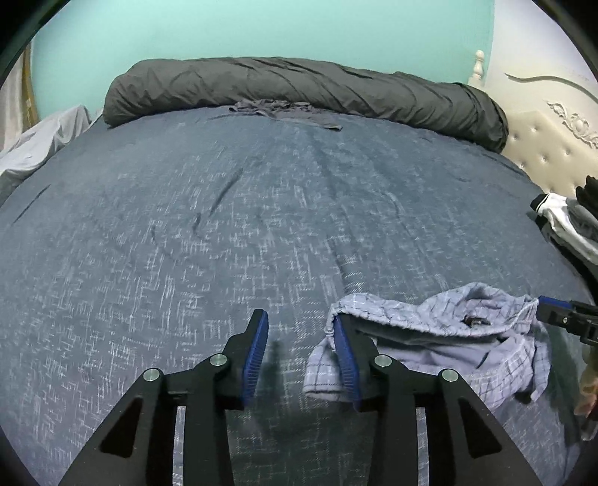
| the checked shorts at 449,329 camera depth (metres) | 0.123 |
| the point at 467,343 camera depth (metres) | 0.124 |
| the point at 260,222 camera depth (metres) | 0.242 |
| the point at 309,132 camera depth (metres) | 0.499 |
